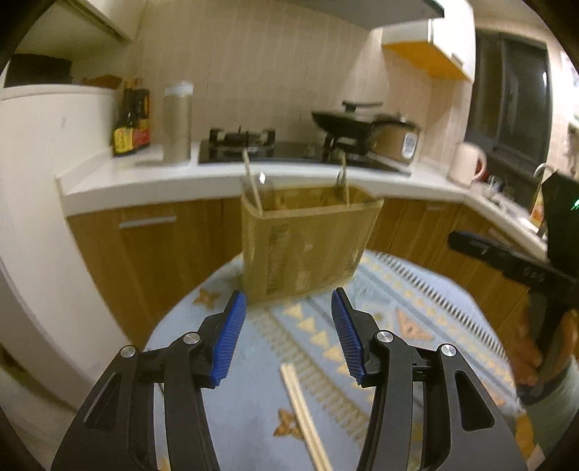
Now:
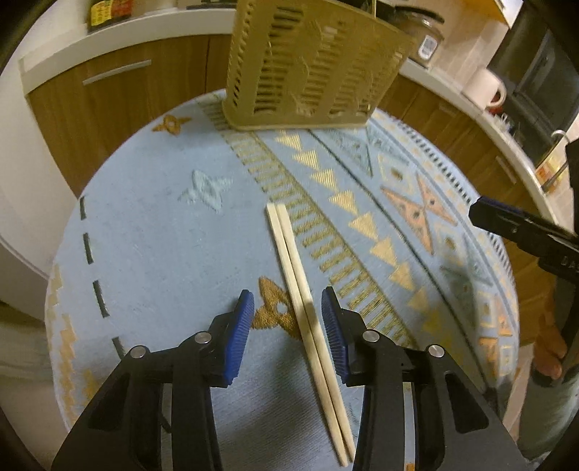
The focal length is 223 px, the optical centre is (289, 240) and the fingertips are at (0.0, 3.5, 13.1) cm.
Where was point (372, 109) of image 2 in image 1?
[358, 259]
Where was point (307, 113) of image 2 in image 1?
[305, 287]
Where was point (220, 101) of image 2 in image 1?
[240, 275]
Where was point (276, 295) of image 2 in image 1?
[288, 417]
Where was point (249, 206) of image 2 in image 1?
[269, 366]
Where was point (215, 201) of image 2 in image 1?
[246, 363]
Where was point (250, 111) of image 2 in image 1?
[263, 294]
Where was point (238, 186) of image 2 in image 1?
[260, 353]
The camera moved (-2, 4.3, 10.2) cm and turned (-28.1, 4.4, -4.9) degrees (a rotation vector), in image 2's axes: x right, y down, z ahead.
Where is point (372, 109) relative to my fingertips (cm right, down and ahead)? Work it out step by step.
Match in image 1: (358, 259)
Lens distortion: too large to triangulate
Estimated depth: about 23.2 cm
Right of the camera: about 10.4 cm
Down from the camera: about -16.5 cm
From the fingertips = (right, down, depth) - fingertips = (10.4, -16.5, 23.2) - (0.0, 3.5, 13.1) = (10.4, -20.0, 10.1) cm
Between the fingers? no
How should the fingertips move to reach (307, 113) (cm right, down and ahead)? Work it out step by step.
Match in image 1: (305, 287)
Lens distortion: too large to triangulate
Estimated depth: about 20.0 cm
Right of the camera: about 1.8 cm
Down from the camera: about -13.0 cm
From the fingertips = (right, down, depth) - fingertips = (1.8, -13.0, 20.0) - (0.0, 3.5, 13.1) = (1.8, -16.5, 6.9) cm
Between the fingers? no
